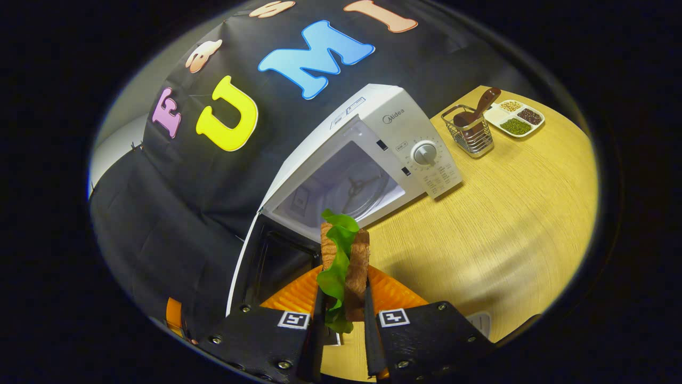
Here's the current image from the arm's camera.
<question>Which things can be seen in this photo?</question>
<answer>A gripper holding a sandwich-like item with a green leaf, a white microwave, a small wire basket, a divided white dish, a wooden table and colorful letters on a black backdrop.</answer>
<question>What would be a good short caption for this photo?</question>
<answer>Gripper holding a sandwich by an open microwave</answer>
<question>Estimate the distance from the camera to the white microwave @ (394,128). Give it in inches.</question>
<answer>8.7</answer>
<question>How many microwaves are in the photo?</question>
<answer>One</answer>
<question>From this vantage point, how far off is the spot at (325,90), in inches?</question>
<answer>19.0</answer>
